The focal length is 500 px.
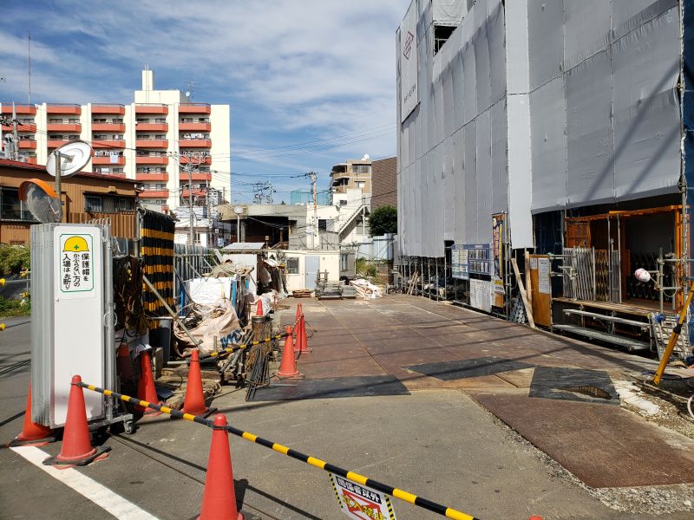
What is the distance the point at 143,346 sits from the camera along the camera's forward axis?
292 inches

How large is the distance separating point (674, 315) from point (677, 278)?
0.97m

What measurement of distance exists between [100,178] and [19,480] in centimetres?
3155

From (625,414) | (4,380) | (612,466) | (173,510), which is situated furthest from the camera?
(4,380)

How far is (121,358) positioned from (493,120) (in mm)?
15472

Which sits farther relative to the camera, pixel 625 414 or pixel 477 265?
pixel 477 265

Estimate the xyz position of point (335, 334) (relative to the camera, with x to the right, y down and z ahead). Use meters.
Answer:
(-0.33, 2.10, 14.29)

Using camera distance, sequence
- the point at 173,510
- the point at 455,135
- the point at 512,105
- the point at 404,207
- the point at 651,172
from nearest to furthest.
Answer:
1. the point at 173,510
2. the point at 651,172
3. the point at 512,105
4. the point at 455,135
5. the point at 404,207

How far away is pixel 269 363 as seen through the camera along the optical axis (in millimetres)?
10055

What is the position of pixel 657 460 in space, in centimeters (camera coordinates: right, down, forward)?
(318, 206, 517)

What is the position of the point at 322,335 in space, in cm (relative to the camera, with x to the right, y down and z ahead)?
(-68, 210, 1395)

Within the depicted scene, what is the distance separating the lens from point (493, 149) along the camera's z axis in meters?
18.1

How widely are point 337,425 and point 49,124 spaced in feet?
248

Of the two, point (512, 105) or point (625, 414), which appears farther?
point (512, 105)

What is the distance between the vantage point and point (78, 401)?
16.9ft

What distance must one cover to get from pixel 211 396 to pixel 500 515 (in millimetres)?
4888

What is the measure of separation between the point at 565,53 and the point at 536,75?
172 cm

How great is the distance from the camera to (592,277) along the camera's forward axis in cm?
1315

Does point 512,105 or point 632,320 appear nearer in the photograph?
point 632,320

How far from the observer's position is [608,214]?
12.6 m

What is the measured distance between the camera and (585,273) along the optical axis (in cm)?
1331

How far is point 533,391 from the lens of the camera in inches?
307

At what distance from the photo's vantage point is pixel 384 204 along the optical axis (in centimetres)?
5500
